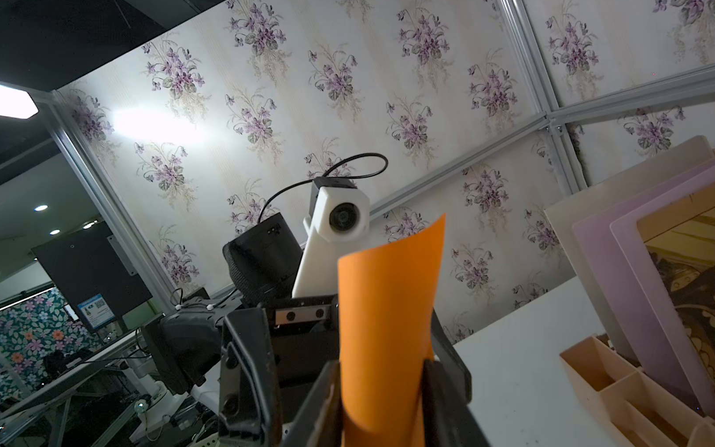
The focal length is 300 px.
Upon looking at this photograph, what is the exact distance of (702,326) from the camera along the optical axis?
0.314 meters

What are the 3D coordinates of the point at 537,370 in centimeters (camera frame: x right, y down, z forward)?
(35.7, 26.8, 57.4)

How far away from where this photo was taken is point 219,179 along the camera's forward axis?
745 mm

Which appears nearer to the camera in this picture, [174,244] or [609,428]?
[609,428]

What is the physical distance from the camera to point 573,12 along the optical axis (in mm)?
548

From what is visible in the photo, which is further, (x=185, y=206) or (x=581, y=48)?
(x=185, y=206)

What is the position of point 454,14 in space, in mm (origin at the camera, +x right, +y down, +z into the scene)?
(237, -474, 681)

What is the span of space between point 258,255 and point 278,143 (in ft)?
1.703

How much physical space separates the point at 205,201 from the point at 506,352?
30.65 inches

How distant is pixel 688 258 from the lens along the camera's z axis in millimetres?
314

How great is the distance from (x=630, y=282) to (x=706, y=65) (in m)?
0.309

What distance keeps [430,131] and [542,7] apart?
34.4 cm

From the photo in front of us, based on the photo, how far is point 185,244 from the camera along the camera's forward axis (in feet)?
2.529

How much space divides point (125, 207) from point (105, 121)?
18.9 cm

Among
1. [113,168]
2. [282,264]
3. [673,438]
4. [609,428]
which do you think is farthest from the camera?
[113,168]

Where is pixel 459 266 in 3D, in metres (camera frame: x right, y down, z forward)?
(0.280, 0.106, 0.791)

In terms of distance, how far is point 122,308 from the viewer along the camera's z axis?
835 millimetres

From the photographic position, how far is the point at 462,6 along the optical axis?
67.7cm

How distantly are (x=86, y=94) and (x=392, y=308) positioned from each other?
0.935m

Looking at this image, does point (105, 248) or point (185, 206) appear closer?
point (185, 206)

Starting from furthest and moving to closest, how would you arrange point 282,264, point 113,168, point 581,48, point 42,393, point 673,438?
point 42,393 > point 113,168 > point 581,48 > point 673,438 > point 282,264

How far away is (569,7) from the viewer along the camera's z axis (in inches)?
21.65

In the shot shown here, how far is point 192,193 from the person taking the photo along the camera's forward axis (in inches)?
29.53
